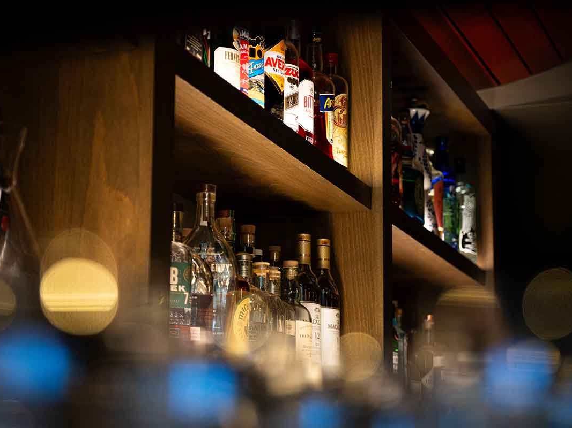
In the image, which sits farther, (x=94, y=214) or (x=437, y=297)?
(x=437, y=297)

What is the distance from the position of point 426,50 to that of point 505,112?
0.74 m

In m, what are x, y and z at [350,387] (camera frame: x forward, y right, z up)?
(1.58, 0.12, -0.33)

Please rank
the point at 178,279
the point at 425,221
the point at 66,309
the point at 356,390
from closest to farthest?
the point at 66,309
the point at 178,279
the point at 356,390
the point at 425,221

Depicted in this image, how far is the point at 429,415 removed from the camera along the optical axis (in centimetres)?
220

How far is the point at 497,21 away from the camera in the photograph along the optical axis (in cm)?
230

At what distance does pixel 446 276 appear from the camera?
244cm

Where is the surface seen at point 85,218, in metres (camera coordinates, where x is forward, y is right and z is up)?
(0.86, -0.21, 0.00)

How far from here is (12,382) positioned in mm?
758

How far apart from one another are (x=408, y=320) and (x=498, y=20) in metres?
0.98

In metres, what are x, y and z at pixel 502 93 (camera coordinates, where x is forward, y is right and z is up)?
(2.78, 0.72, 0.40)

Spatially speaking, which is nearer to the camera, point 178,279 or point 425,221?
point 178,279

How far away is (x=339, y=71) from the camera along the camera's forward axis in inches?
70.4

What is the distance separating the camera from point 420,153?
2.40 metres

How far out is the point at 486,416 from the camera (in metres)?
2.68

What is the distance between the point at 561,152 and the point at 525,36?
592mm

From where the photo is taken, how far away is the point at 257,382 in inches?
47.9

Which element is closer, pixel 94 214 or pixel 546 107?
pixel 94 214

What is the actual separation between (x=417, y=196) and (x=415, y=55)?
0.39 meters

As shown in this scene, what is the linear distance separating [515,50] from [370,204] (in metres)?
1.09

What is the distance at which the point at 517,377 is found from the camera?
288cm

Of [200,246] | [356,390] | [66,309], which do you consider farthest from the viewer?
[356,390]

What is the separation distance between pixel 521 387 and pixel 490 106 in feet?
3.18
